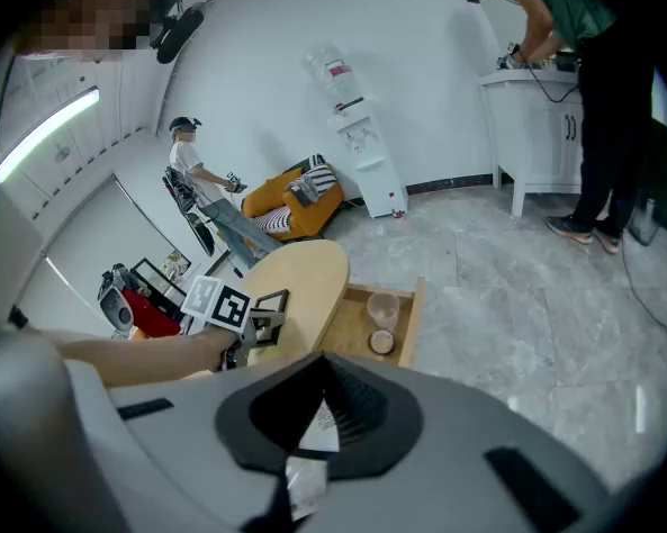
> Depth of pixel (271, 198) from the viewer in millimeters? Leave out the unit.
1558
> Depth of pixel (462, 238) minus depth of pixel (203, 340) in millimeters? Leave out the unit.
615
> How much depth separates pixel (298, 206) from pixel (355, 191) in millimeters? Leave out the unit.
388
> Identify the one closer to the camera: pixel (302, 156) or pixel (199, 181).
pixel (199, 181)
